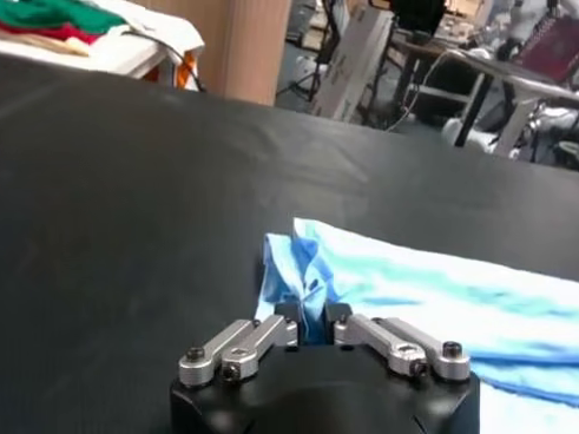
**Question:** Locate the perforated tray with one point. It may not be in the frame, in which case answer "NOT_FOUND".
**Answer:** NOT_FOUND

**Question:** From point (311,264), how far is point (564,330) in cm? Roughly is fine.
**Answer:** ~17 cm

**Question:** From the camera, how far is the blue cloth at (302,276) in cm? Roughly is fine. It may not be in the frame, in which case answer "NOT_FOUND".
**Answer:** ~25 cm

